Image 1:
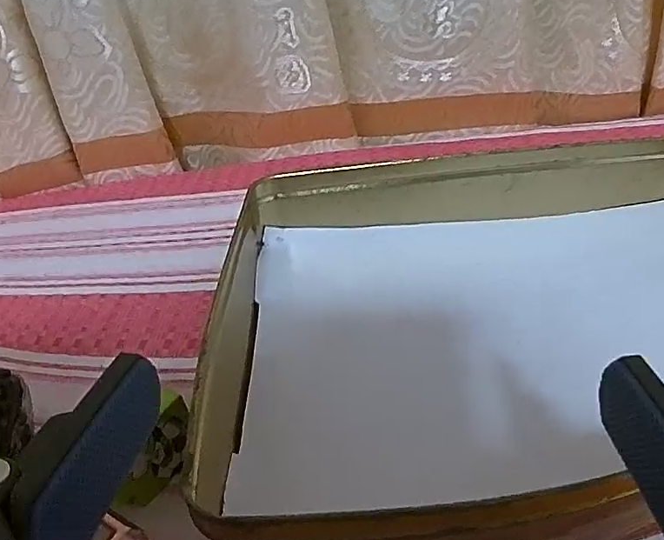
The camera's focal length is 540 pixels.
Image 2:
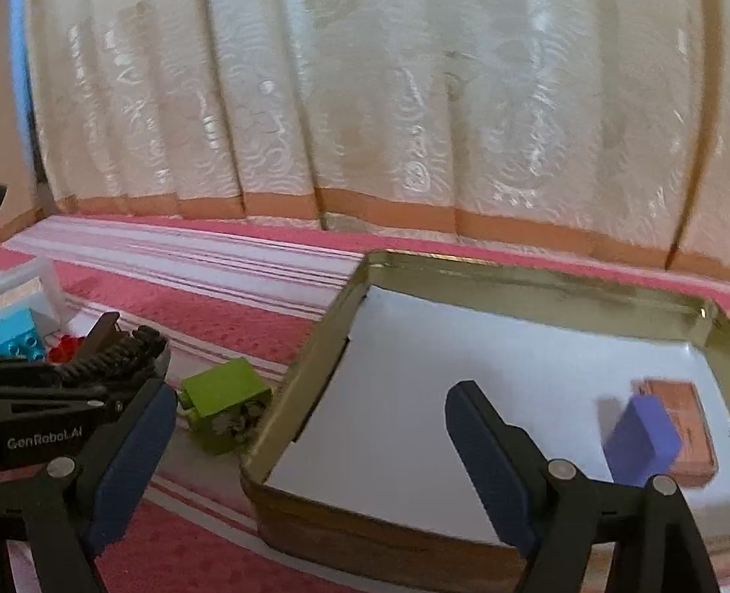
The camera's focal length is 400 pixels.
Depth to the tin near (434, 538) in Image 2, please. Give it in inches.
4.2 in
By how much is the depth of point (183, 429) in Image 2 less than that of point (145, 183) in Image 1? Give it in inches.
8.9 in
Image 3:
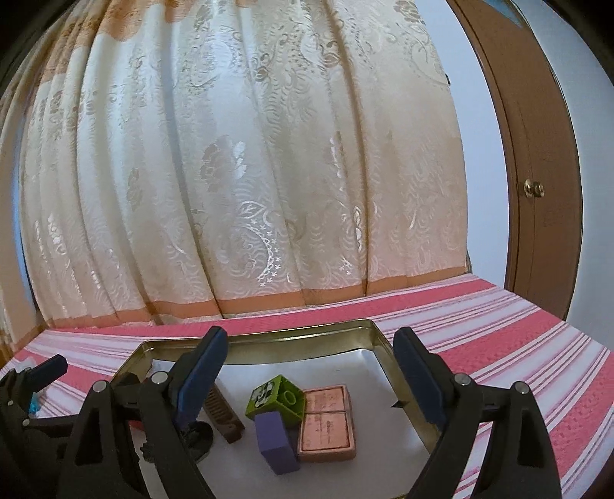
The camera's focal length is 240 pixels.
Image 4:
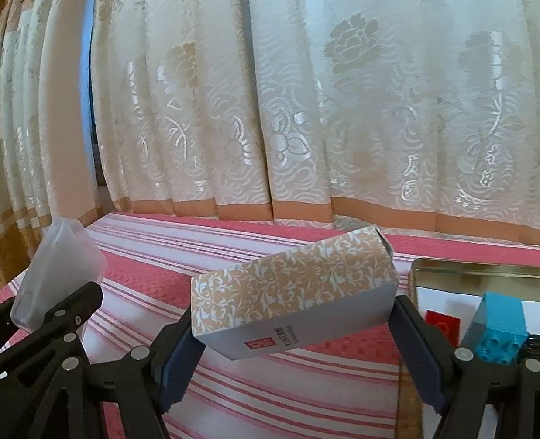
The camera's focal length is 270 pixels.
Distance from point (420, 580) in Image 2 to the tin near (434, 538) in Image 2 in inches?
1.5 in
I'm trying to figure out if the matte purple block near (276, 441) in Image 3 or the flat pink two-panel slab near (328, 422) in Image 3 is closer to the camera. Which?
the matte purple block
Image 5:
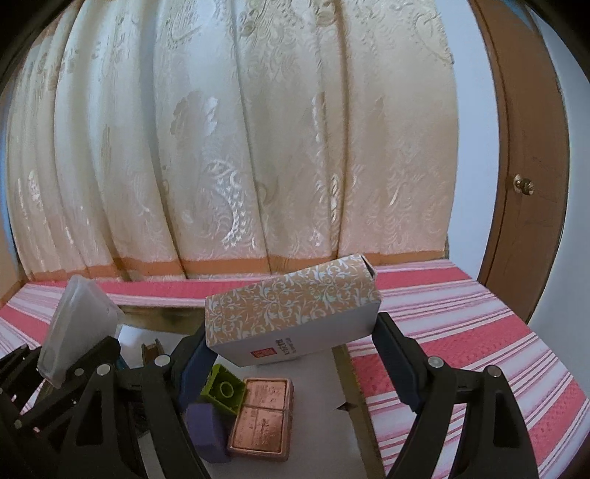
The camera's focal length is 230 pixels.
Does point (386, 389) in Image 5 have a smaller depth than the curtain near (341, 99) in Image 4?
yes
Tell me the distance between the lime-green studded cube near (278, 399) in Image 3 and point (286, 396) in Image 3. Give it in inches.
0.4 in
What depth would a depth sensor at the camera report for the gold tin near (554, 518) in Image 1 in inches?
4.8 in
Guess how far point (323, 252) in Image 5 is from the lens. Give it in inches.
15.0 in
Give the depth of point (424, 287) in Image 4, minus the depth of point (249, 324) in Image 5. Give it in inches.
5.1 in
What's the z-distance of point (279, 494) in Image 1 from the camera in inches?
7.1 in
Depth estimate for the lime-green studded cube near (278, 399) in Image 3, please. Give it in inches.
6.4 in
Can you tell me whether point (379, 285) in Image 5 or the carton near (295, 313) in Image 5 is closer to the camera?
the carton near (295, 313) in Image 5
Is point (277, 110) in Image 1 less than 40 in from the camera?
yes
